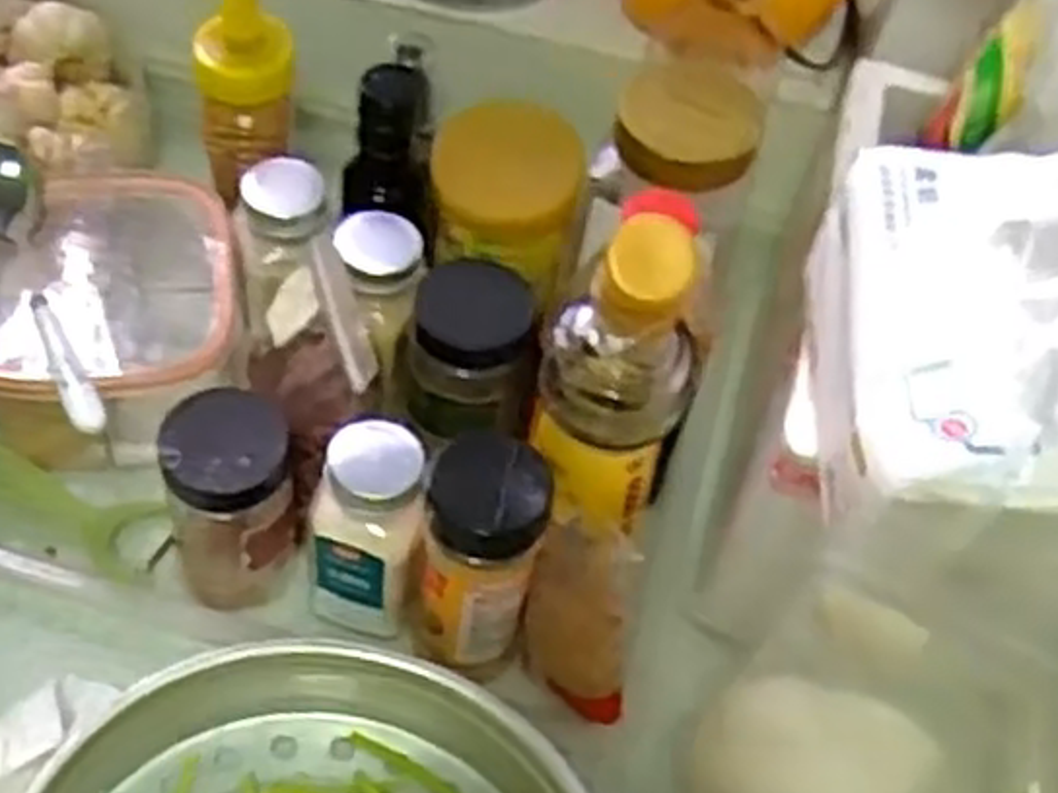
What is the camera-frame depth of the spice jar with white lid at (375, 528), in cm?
63.1
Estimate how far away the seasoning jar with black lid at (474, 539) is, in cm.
61.1
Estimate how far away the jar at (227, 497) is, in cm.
64.3
